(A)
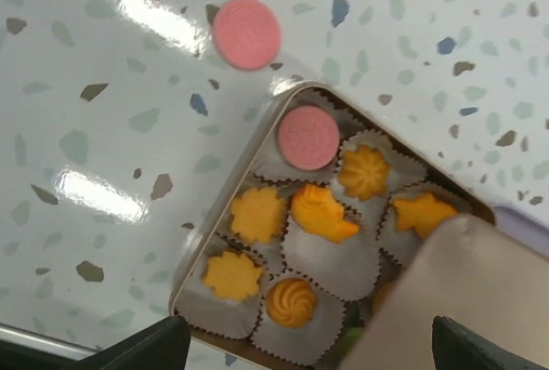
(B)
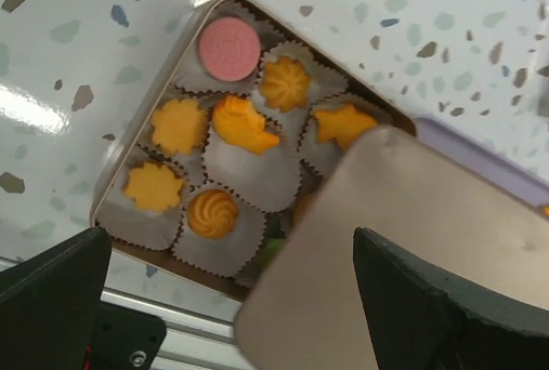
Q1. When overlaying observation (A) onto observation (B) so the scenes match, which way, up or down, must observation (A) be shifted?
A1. up

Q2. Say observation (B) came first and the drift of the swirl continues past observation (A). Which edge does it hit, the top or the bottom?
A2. the bottom

